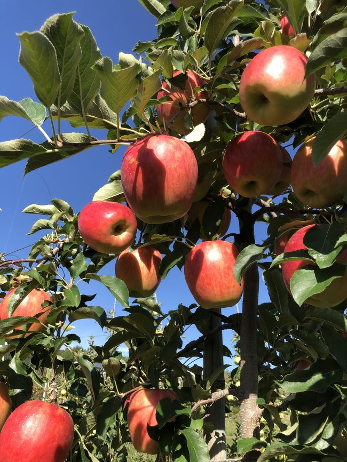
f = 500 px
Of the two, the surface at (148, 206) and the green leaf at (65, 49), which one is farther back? the surface at (148, 206)
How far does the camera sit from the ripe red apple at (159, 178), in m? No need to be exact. 0.52 m
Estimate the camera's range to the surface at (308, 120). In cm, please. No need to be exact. 59 cm
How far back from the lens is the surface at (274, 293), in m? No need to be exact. 0.67 m
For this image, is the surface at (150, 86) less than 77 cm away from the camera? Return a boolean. true
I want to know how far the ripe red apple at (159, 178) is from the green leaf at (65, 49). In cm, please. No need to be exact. 16 cm
